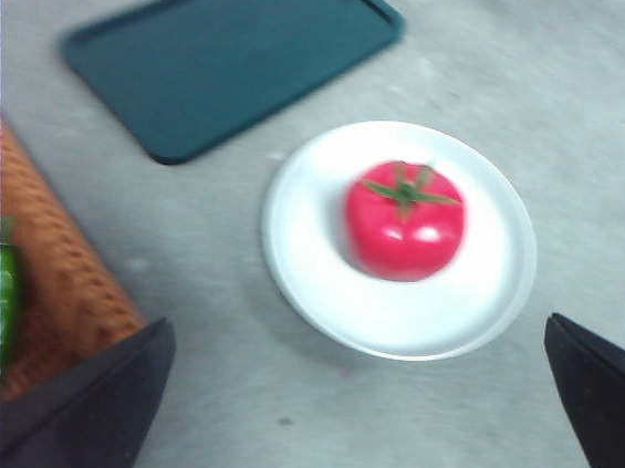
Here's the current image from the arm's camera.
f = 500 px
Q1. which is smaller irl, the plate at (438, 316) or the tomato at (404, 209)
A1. The tomato.

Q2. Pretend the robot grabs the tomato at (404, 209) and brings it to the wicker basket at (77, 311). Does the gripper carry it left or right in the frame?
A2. Left.

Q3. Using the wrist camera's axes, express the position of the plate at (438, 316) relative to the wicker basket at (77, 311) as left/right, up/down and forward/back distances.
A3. Right: 193 mm, then down: 20 mm, then forward: 78 mm.

